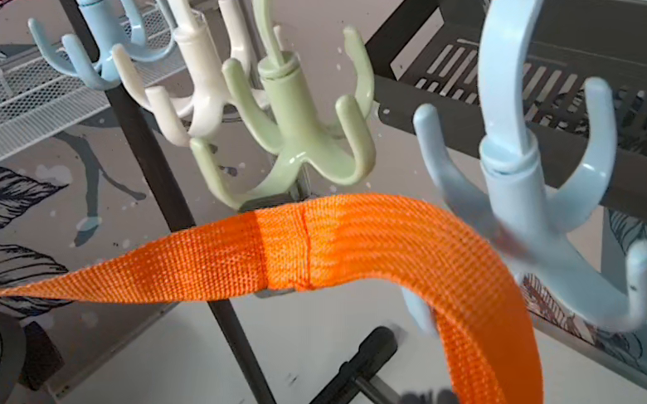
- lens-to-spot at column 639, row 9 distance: 13.8 in
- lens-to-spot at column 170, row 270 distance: 8.2 in
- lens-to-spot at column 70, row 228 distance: 32.5 in
